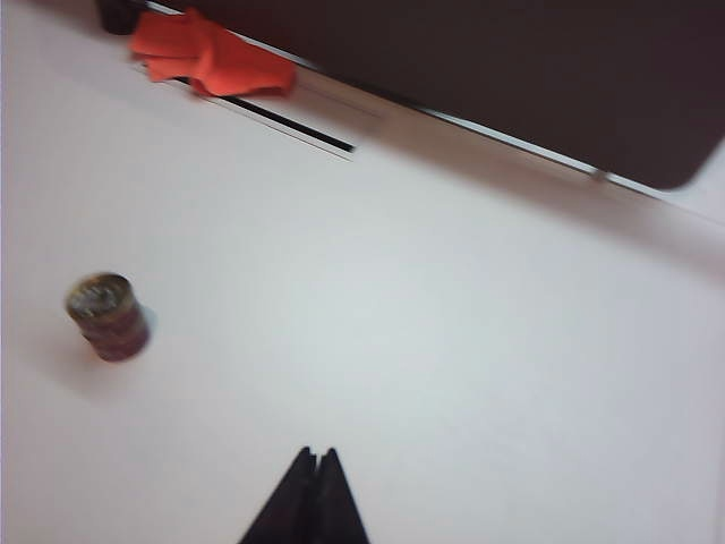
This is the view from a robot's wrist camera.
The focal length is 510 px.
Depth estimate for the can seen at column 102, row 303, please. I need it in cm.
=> 45.1 centimetres
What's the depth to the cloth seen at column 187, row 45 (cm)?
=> 82.6 centimetres
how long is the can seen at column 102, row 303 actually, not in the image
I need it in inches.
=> 3.4 inches
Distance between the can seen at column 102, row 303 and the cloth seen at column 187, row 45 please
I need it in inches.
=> 21.3 inches
